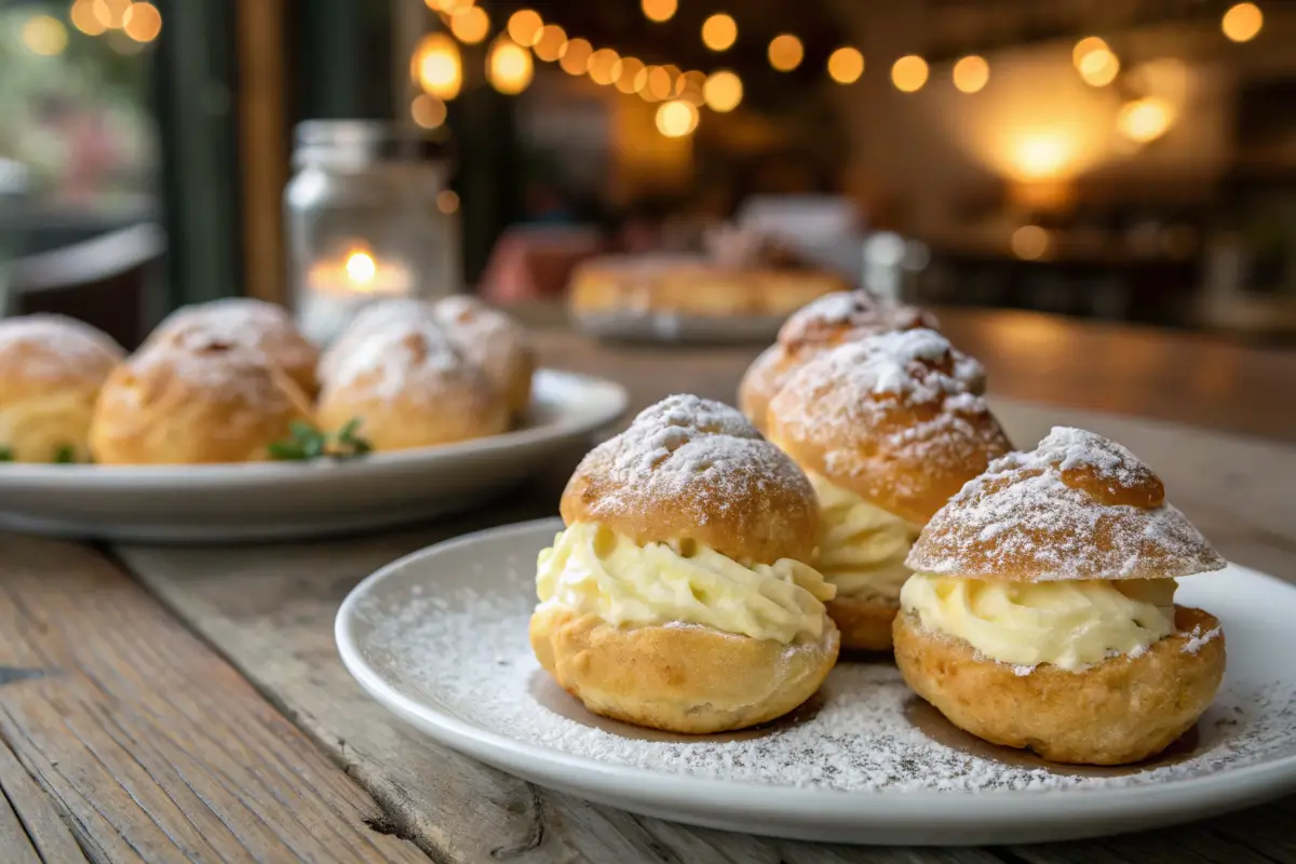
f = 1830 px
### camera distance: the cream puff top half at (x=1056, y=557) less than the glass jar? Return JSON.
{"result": true}

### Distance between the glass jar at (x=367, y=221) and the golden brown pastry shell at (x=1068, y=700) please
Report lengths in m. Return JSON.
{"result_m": 0.497}

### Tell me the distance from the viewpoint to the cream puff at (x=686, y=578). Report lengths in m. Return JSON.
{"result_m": 0.424}

